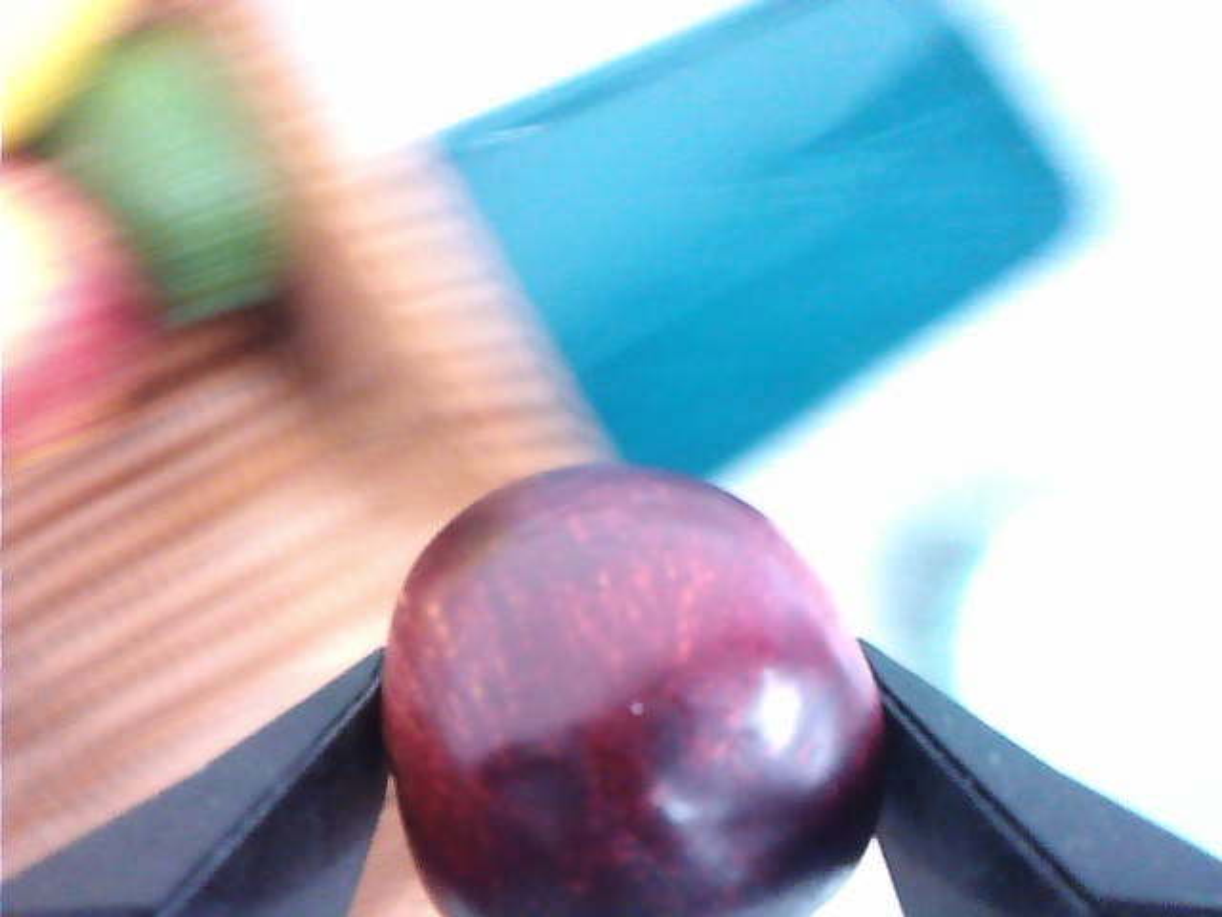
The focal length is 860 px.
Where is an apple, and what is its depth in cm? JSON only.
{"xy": [634, 711], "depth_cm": 9.0}
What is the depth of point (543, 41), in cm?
32.6
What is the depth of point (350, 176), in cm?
22.1
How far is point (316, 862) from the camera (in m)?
0.095
